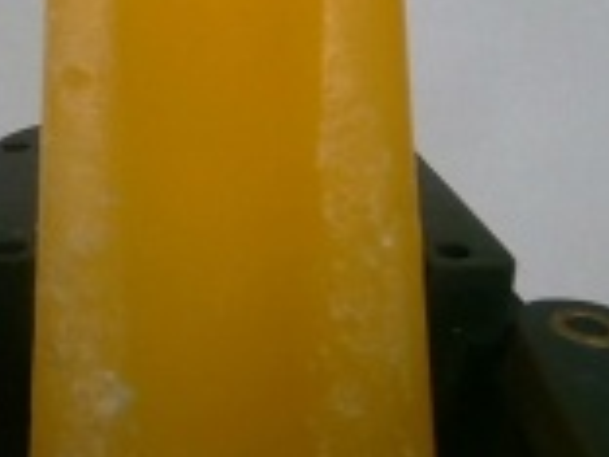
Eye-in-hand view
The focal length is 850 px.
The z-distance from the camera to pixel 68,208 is 0.073 metres.
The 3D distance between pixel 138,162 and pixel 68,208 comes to 0.008 metres.
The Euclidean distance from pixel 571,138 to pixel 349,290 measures 0.174 metres.
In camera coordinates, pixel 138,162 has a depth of 0.074 metres.
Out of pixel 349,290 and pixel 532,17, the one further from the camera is pixel 532,17.
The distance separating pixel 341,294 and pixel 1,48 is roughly 0.153 metres.
